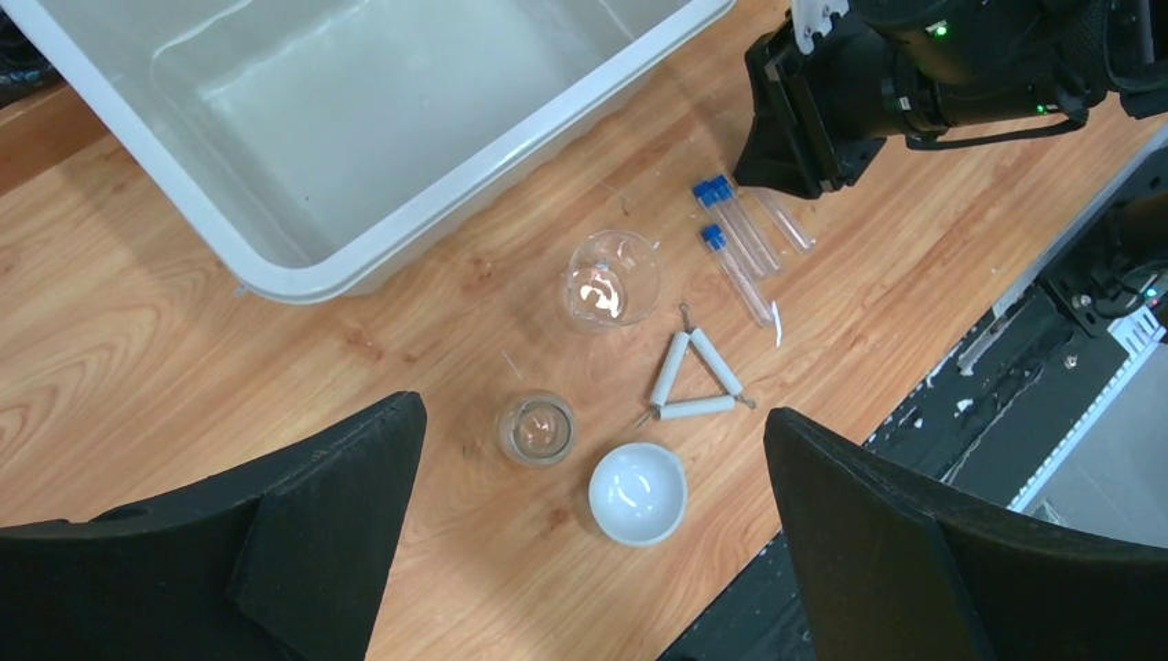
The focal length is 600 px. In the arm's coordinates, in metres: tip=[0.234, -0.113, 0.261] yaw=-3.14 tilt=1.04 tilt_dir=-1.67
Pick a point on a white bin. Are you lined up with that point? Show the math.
White bin: pixel (329, 124)
Where the gripper would land if lowered vertically: (530, 423)
Error right in the picture ≈ -0.139 m
Error up in the picture ≈ 0.191 m
Picture right, in the arm's axes = (cos(yaw), sin(yaw)) = (cos(-3.14), sin(-3.14)) = (-1.000, -0.002)
Picture up, in the arm's axes = (-sin(yaw), cos(yaw)) = (0.002, -1.000)
Move = error right × picture right + error up × picture up = -0.139 × (-1.000, -0.002) + 0.191 × (0.002, -1.000) = (0.139, -0.191) m
New position = tip + move = (0.234, -0.113) + (0.139, -0.191) = (0.373, -0.304) m
Distance to move = √(0.139² + (-0.191)²) = 0.236 m
Lined up (within 0.02 m)? 0.236 ≥ 0.02, so no
